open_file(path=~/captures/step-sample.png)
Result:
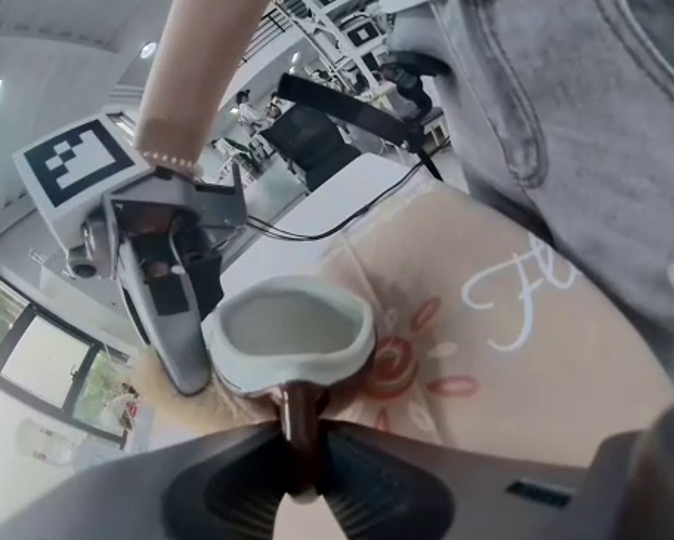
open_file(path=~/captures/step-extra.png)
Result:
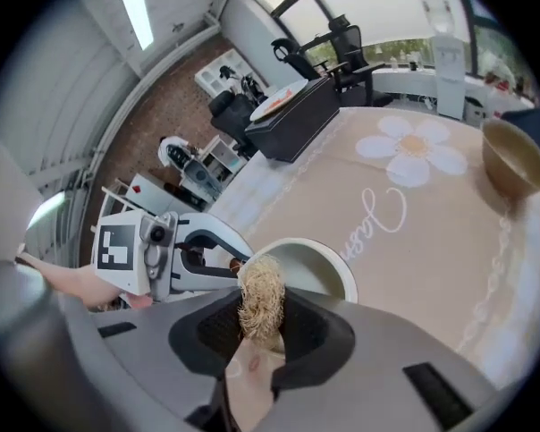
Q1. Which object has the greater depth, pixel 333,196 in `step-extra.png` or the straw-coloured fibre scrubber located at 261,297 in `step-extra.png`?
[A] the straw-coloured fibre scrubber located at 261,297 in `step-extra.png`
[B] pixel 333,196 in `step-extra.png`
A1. B

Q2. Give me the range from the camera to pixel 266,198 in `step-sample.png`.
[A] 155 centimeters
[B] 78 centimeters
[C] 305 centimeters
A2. C

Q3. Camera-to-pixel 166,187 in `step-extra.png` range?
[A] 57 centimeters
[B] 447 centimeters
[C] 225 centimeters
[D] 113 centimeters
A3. C

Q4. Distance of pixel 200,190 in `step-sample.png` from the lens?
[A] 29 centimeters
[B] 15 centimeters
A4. B

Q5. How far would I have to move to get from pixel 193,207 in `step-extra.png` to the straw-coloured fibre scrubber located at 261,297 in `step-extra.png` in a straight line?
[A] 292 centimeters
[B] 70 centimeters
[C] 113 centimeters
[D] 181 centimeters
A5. A

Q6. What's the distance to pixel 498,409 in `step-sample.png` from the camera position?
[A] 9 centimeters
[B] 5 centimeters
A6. A

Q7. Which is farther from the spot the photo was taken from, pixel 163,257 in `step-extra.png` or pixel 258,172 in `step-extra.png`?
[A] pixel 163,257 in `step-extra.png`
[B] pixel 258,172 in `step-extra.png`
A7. B

